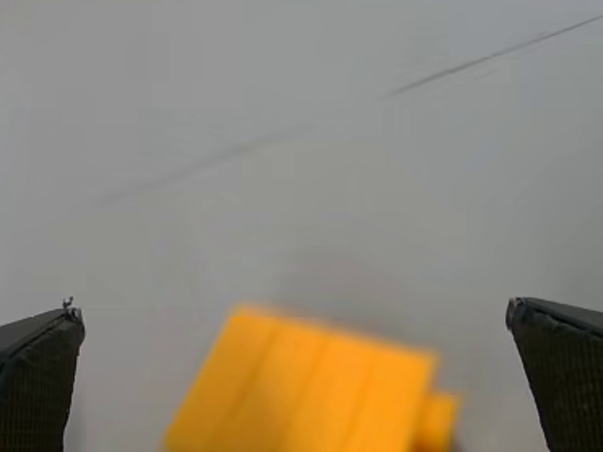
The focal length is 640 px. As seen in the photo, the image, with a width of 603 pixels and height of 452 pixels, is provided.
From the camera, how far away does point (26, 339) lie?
0.255 ft

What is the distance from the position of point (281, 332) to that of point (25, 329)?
5.4 centimetres

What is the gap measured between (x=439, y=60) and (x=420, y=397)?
17.2 cm

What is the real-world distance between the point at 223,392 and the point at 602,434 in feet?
0.208

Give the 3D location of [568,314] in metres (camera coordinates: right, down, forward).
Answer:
(0.036, 0.012, 0.090)

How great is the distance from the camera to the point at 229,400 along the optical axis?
11.4cm

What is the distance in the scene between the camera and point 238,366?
0.120 m

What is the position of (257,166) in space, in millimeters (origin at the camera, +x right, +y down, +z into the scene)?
(-15, -20, 219)

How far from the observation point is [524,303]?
0.102m

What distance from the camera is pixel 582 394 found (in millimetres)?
82

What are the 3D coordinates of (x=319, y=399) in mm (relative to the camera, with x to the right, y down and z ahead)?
(3, 31, 113)

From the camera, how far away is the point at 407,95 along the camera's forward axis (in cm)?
24.2

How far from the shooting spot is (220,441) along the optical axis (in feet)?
0.355

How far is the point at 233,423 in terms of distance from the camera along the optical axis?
11.1 cm

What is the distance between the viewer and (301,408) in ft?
0.366
